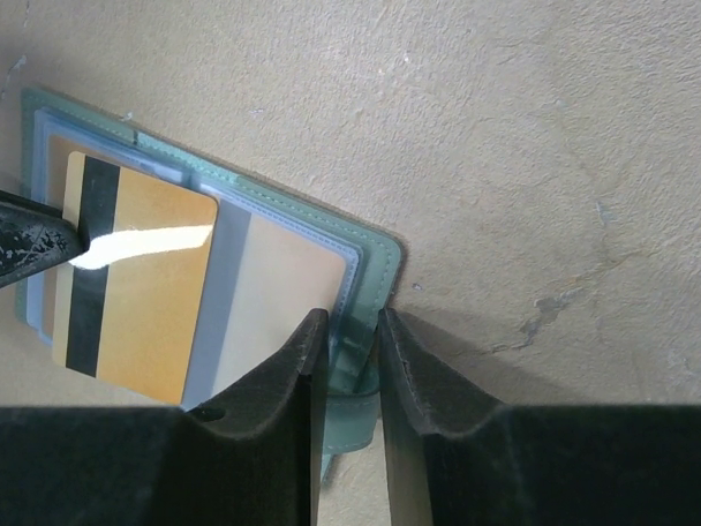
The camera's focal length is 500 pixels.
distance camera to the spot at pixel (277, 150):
153 millimetres.
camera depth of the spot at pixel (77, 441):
33 millimetres.
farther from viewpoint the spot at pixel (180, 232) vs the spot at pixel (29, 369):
The spot at pixel (29, 369).
